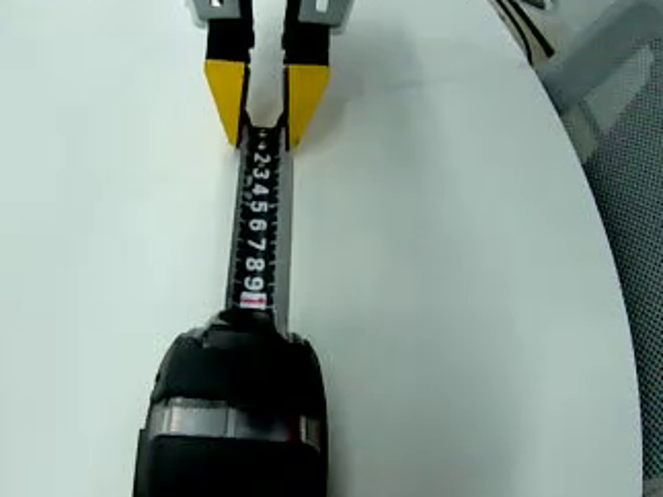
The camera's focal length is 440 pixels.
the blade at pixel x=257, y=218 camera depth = 21.1 cm
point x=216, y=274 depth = 19.8 cm
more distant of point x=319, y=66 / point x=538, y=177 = Point x=538, y=177
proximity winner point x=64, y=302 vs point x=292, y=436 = Point x=292, y=436
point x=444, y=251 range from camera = 23.0 cm
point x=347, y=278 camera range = 21.0 cm
